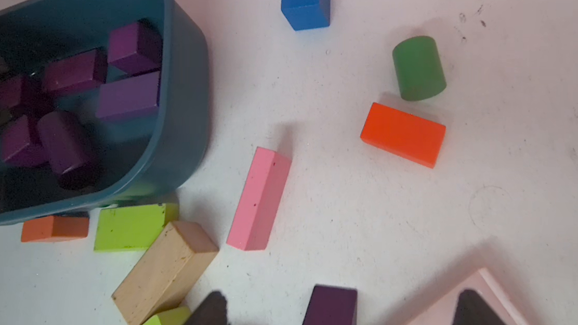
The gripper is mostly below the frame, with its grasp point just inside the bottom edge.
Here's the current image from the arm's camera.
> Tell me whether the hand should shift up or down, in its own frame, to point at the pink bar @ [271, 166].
down
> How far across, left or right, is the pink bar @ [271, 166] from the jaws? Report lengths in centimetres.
4.7 left
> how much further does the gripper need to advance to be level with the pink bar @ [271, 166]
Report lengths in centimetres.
12.9
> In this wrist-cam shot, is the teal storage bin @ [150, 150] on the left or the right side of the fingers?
left
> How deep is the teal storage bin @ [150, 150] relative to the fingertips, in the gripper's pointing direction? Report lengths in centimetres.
11.7
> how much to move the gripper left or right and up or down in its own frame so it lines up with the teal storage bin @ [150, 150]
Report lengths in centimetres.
11.6 left; 2.6 down
